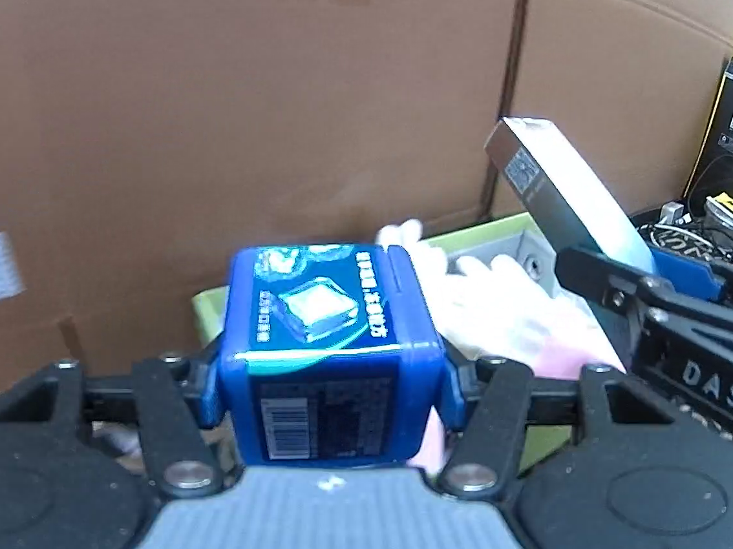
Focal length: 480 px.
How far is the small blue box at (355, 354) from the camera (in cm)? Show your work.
Physical size ≈ 5.2 cm
Edge pixels: (219, 358), (443, 353)
Size in pixels = √((443 - 219)² + (358 - 353)²) = 224 px
Depth = focal length × physical size / size in pixels = 480 × 5.2 / 224 = 11.1 cm
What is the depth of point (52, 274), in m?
0.239
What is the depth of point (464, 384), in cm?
10.1
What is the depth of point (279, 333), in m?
0.108
